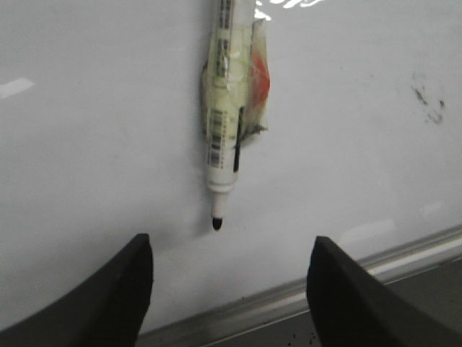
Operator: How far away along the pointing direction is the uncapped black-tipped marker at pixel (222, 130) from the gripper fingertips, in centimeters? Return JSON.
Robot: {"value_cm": 3.9}
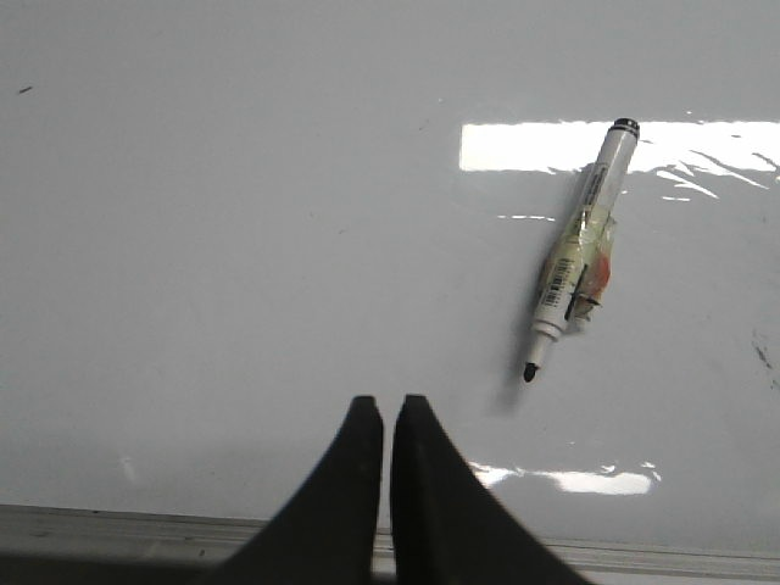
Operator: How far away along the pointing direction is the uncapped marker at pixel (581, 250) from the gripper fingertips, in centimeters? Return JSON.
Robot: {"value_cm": 15.8}
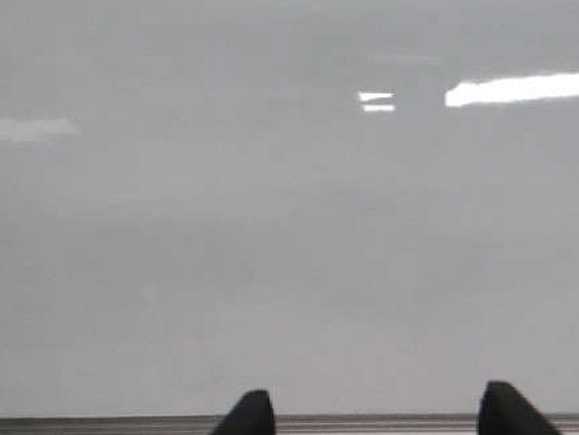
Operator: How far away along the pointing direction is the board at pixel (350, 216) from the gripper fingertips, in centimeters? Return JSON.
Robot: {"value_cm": 15.3}
